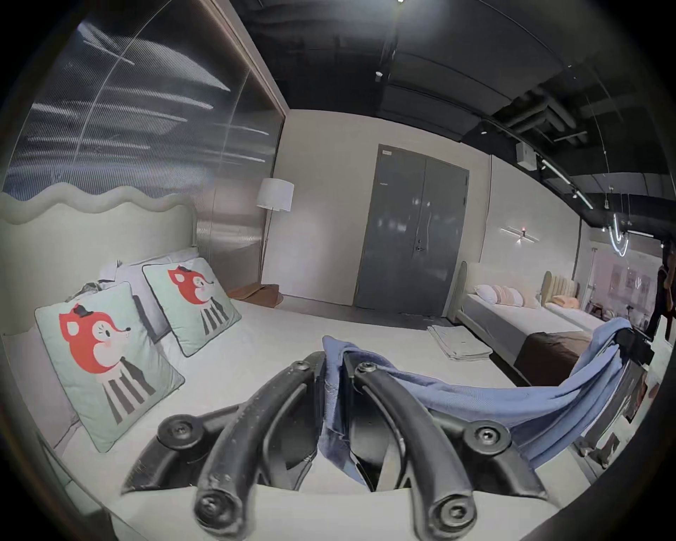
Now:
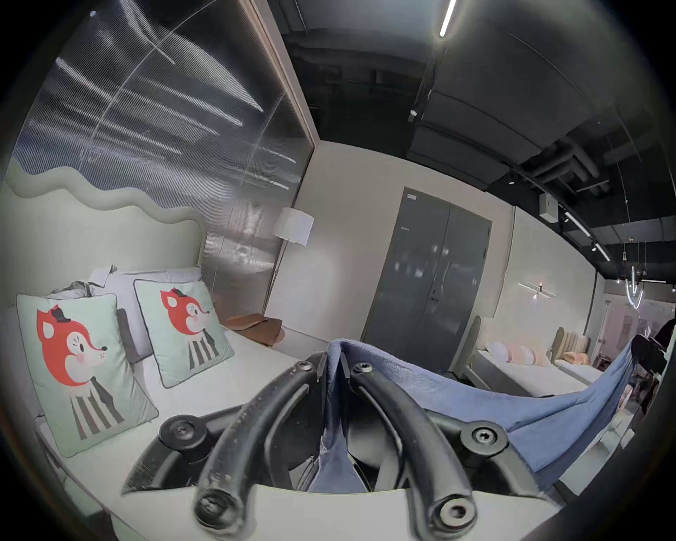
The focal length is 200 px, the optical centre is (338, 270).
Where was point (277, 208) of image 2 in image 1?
[257, 180]
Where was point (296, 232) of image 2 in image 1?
[279, 201]
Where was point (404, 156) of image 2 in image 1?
[375, 114]
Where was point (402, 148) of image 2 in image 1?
[373, 107]
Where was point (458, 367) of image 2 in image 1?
[451, 312]
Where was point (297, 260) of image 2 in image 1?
[283, 226]
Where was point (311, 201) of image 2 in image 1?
[288, 169]
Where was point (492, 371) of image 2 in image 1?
[482, 312]
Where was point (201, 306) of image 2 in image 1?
[205, 277]
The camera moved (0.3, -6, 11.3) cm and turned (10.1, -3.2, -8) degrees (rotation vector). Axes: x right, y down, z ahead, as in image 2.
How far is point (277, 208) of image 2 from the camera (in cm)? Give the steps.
Match in image 1: (257, 180)
Lens distortion: too large to triangulate
Depth by eye ≈ 217.6 cm
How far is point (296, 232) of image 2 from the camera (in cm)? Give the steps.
Match in image 1: (279, 201)
Lens distortion: small
Without the rotation = (279, 201) rotated by (-10.1, 3.2, 8) degrees = (300, 233)
Disparity in x = 300 - 296 = 4 px, too small to triangulate
Depth by eye ≈ 183.0 cm
